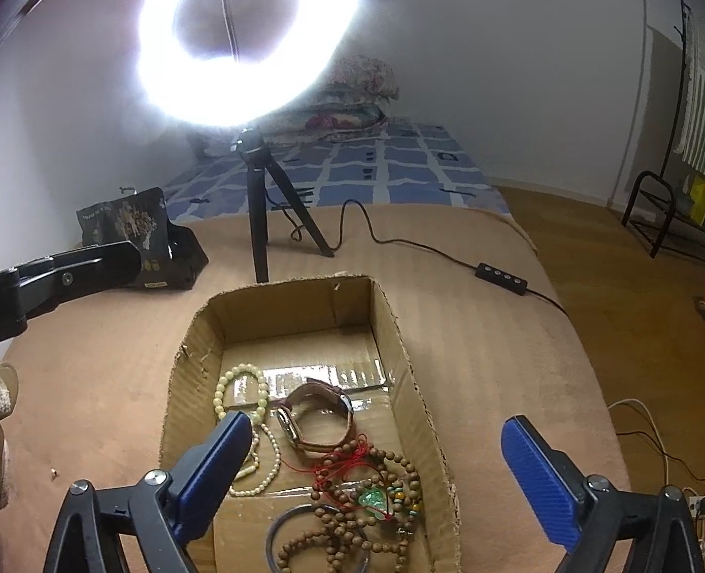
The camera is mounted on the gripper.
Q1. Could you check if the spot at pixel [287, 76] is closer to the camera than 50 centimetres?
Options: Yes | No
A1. Yes

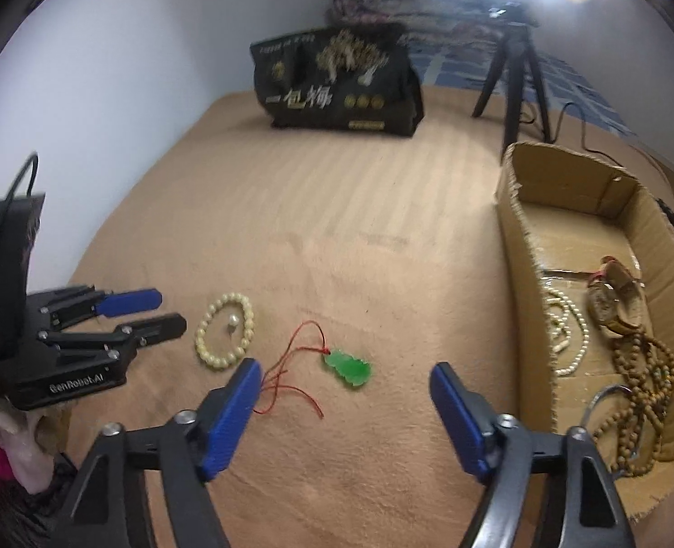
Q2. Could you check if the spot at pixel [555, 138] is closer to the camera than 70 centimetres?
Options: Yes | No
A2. Yes

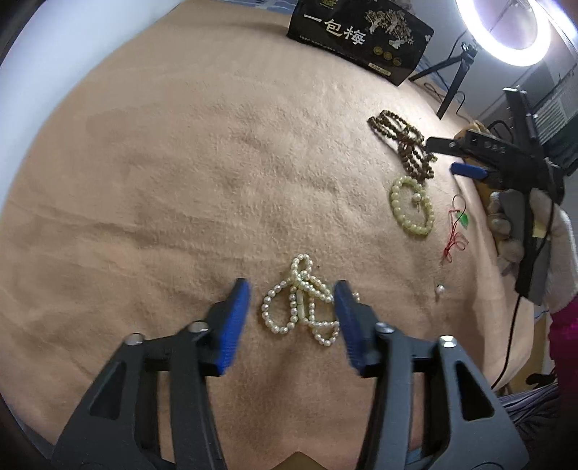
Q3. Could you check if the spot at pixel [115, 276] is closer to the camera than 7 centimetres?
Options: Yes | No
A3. No

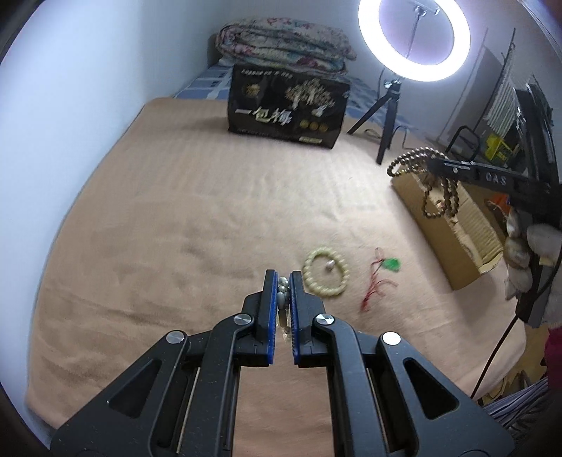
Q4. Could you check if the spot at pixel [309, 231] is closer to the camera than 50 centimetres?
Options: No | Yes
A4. Yes

